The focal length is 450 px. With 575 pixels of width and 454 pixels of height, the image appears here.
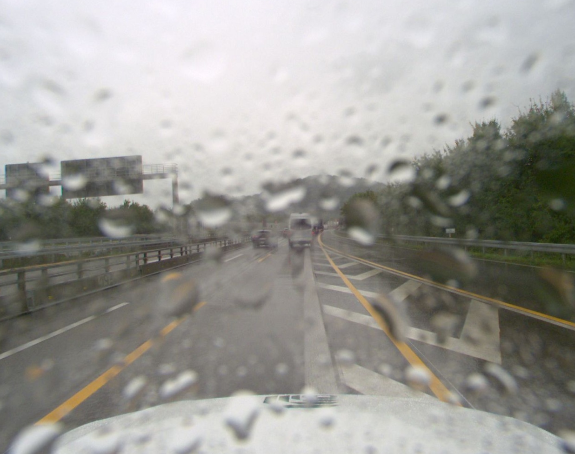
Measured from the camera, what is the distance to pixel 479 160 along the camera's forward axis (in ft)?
91.3

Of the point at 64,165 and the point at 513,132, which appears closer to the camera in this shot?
the point at 513,132

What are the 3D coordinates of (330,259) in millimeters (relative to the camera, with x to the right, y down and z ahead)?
(2062, 1525, 21463)

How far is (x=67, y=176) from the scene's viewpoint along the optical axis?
50.7m

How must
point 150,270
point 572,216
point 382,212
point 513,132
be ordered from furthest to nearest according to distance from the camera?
point 382,212 → point 513,132 → point 572,216 → point 150,270

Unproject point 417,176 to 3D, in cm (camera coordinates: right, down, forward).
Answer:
(1118, -427, 3862)

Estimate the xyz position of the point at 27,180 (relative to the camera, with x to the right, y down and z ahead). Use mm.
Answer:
(-29312, -5195, 51352)

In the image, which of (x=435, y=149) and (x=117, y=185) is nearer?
(x=435, y=149)

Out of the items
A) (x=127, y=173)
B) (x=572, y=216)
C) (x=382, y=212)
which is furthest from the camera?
(x=382, y=212)

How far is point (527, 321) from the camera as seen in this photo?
700 centimetres

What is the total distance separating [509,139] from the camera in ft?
80.1

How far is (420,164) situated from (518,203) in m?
15.6

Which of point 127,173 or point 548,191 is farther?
point 127,173

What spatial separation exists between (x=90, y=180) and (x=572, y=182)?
148ft

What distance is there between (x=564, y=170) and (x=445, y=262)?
8136mm

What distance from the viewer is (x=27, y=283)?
27.9ft

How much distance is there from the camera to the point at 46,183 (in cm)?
4940

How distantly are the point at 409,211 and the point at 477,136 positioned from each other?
16822 millimetres

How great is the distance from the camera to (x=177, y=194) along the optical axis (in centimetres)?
4896

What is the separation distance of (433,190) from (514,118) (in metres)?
11.9

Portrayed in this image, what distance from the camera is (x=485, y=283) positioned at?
2513 centimetres

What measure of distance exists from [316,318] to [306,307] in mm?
904

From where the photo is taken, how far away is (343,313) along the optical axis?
26.1ft
